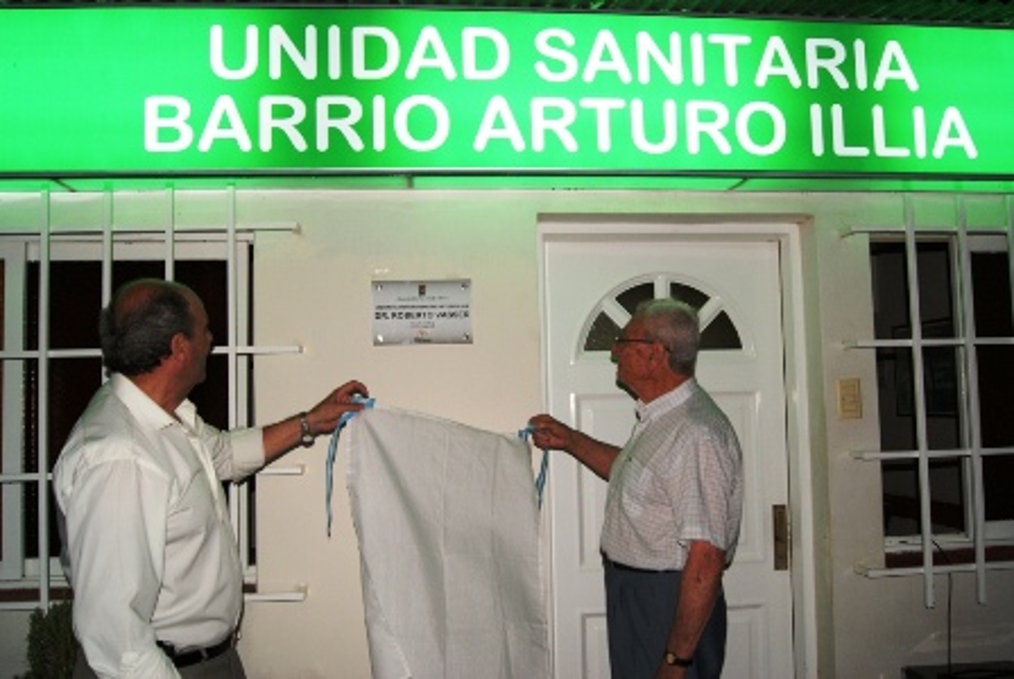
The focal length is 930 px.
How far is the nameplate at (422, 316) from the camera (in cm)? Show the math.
Opposite edges: (372, 313), (470, 311)
Actual size ≈ 30.1 cm
Size in the image = √((470 − 372)² + (313 − 311)²) = 98 px
Depth = focal length × actual size / size in the image = 930 × 30.1 / 98 = 285.6 cm
